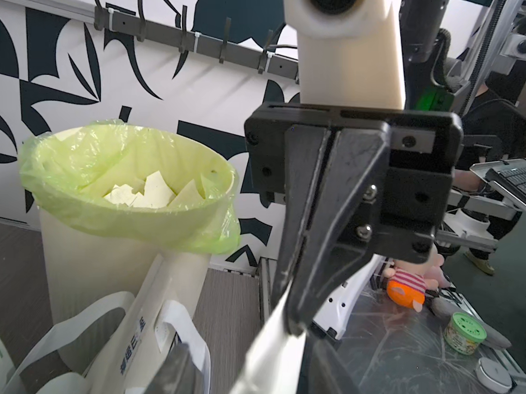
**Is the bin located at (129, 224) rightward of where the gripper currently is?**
no

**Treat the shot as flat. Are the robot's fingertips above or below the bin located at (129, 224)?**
The robot's fingertips appear below the bin located at (129, 224) in the shot.

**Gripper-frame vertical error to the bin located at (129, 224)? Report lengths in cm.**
Move the gripper 9.7 centimeters down.

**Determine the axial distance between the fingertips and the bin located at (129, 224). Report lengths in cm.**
Something like 21.5 centimeters.

